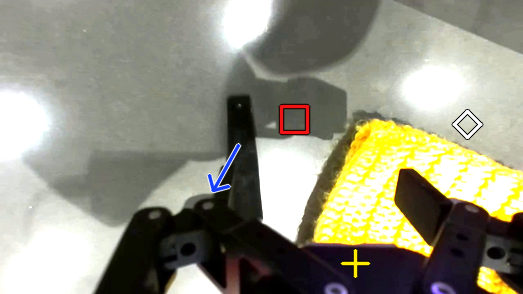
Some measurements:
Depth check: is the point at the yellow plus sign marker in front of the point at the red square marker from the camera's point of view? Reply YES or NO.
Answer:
YES
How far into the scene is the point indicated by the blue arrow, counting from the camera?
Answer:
About 8.6 in.
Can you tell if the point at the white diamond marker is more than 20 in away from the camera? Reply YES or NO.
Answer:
NO
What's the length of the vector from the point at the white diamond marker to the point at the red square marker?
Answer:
Roughly 5.6 in.
